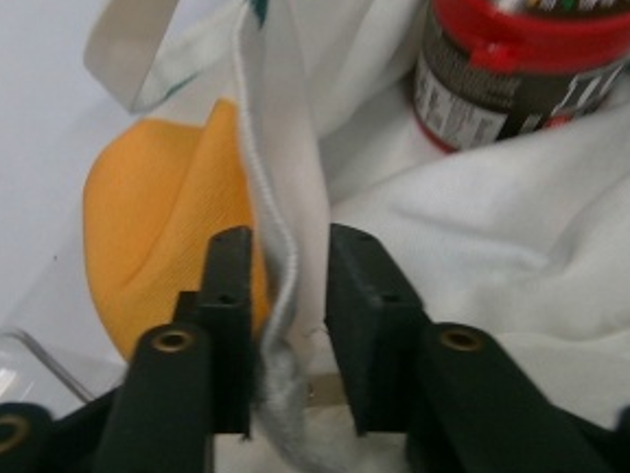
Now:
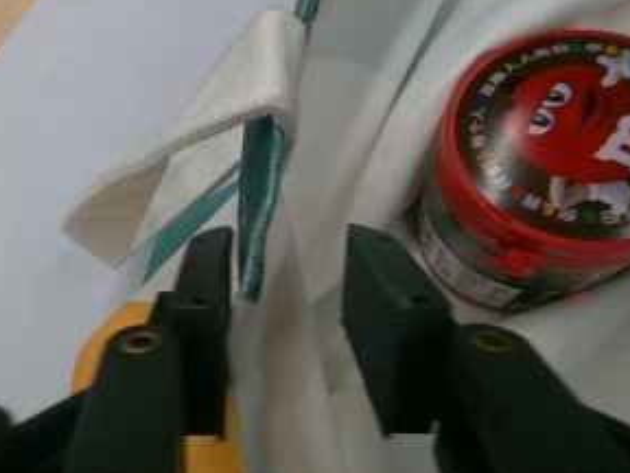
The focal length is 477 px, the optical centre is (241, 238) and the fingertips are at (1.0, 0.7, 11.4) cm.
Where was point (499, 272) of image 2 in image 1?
[486, 88]
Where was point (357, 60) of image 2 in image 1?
out of view
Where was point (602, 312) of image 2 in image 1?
[577, 139]
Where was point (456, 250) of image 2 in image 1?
[447, 79]
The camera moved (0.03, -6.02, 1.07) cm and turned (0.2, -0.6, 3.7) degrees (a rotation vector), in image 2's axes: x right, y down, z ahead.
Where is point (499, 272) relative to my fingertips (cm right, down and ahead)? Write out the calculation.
Match in image 1: (486, 88)
Lens distortion: small
Corrected for the turn = (486, 88) rotated by (-0.2, 0.6, -3.7) degrees = (482, 73)
Disparity in y = 73 − 272 = -199 px
Pixels from centre = 73 − 238 = -165 px
Depth = (focal length × move down − pixels from centre × move ahead) / disparity = (477 × (-6.02) − (-165) × 1.07) / (-199) = (-2871.54 − (-176.55)) / (-199) = -2694.99 / (-199) = 13.5 cm
Right of the camera = (x − centre x) × depth / focal length = (499 − 241) × 13.5 / 477 = 7.3 cm
Down from the camera = (y − centre y) × depth / focal length = (272 − 238) × 13.5 / 477 = 1.0 cm
From the fingertips = (right, down, depth) − fingertips = (7.3, 1.0, 13.5) − (1.0, 0.7, 11.4) = (6.3, 0.3, 2.1) cm
Between the fingers? no
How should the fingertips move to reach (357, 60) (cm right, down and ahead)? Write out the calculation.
Match in image 1: out of view, so can't triangulate
Estimated depth ≈ 16.4 cm
Right of the camera = (x − centre x) × depth / focal length = (357 − 241) × 16.4 / 477 = 4.0 cm
Down from the camera = (y − centre y) × depth / focal length = (60 − 238) × 16.4 / 477 = -6.1 cm
From the fingertips = (right, down, depth) − fingertips = (4.0, -6.1, 16.4) − (1.0, 0.7, 11.4) = (3.0, -6.8, 5.0) cm
Between the fingers? no
